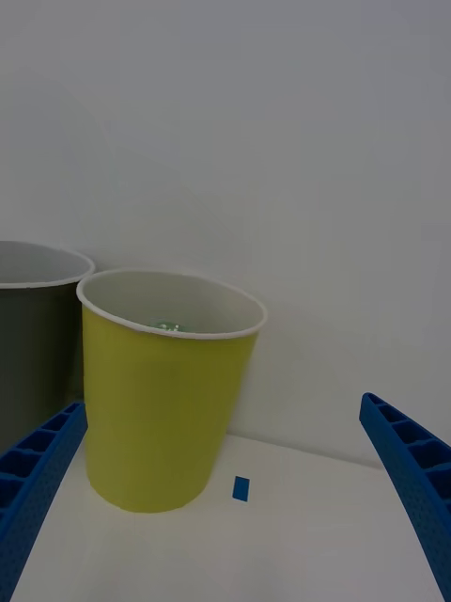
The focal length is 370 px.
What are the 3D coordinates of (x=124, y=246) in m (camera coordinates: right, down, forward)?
(-0.131, -0.076, 0.498)

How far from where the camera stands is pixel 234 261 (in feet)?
1.59

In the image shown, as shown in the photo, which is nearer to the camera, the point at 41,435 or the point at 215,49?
the point at 41,435

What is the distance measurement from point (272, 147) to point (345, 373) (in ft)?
1.03

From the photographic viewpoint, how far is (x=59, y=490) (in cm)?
40.6

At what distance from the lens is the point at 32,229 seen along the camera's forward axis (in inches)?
19.86

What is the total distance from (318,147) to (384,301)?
209 mm

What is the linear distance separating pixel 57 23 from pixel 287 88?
27.8 cm

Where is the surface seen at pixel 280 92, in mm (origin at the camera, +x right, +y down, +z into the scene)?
(67, -241, 418)

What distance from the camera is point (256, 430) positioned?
1.843 ft

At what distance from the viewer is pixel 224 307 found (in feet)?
1.57

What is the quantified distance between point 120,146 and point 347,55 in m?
0.28

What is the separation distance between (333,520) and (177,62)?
57.3 cm

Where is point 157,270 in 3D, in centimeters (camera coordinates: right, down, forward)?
(-8.4, -4.3, 48.3)

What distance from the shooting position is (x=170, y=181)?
46.3cm

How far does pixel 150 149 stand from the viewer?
1.489 feet

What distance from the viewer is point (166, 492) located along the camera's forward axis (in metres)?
0.40

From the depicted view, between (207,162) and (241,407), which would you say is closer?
(207,162)

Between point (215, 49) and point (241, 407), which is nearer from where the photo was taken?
point (215, 49)

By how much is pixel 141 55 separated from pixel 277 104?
0.17m

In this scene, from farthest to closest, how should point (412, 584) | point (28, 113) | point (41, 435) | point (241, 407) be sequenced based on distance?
1. point (241, 407)
2. point (28, 113)
3. point (412, 584)
4. point (41, 435)

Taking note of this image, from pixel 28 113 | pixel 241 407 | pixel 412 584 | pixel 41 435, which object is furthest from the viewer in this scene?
pixel 241 407

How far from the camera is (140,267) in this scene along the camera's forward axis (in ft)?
1.65
